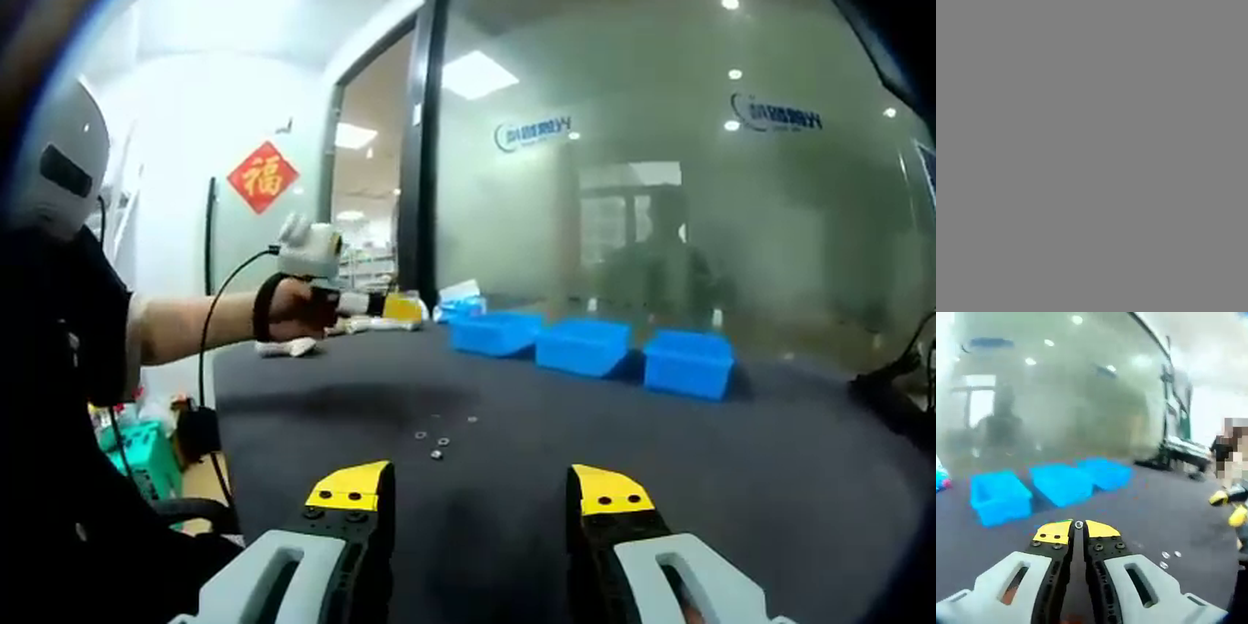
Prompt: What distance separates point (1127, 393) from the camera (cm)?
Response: 83.0

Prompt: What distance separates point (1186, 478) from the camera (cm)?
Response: 58.0

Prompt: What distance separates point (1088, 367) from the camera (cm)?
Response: 57.4

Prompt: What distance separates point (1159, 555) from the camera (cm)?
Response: 17.5

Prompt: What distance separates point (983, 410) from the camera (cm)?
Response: 33.4

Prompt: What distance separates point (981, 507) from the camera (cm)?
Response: 17.6

